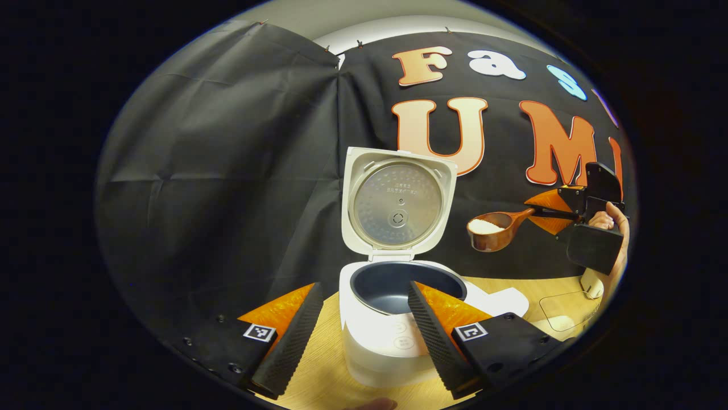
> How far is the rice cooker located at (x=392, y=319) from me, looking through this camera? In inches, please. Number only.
5.5
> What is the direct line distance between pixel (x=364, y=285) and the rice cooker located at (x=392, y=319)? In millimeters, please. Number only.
180
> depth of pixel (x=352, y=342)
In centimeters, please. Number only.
11.7
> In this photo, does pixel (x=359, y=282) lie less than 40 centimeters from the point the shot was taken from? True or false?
true
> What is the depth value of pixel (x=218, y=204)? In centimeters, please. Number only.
39.8
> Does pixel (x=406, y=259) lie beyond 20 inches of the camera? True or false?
false
